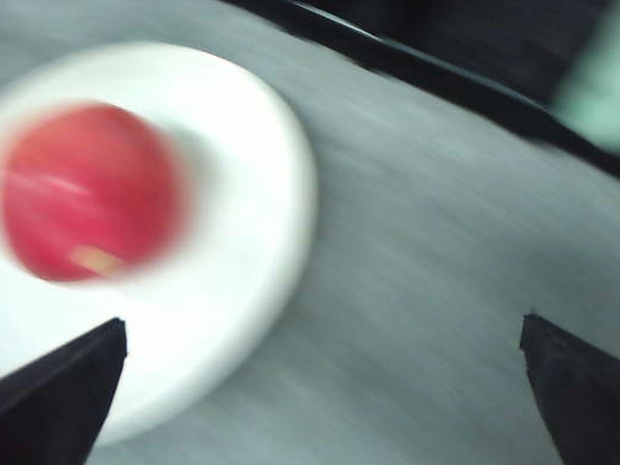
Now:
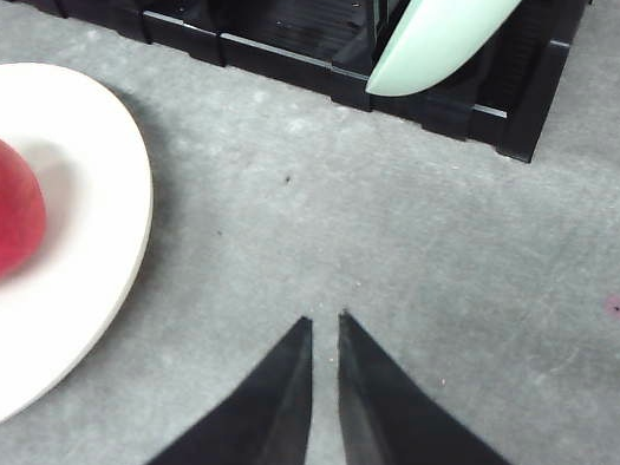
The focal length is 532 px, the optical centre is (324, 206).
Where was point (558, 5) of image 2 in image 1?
out of view
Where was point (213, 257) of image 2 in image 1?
[363, 287]
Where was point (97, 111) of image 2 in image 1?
[255, 109]
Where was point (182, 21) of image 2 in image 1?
[355, 25]
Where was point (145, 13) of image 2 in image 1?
[318, 12]
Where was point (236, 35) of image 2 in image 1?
[414, 48]
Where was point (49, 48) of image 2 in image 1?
[202, 32]
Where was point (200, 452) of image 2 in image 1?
on the gripper
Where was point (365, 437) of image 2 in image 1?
on the gripper
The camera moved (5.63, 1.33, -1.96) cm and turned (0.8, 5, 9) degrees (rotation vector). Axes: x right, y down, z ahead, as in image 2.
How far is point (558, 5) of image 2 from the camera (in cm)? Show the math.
Match in image 1: out of view, so can't triangulate
Depth ≈ 19.6 cm
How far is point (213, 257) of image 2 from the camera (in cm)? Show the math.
Match in image 1: (363, 287)
Lens distortion: small
Corrected for the turn = (363, 287) rotated by (-0.8, -5, -9) degrees = (329, 291)
Shift in x = 329 - 213 = 116 px
Pixels from centre = 329 - 324 = 5 px
Depth = (focal length · move right - pixels from centre · move ahead) / shift = (532 · 5.63 - 5 · (-1.96)) / 116 = (2995.16 - (-9.8)) / 116 = 3004.96 / 116 = 25.9 cm
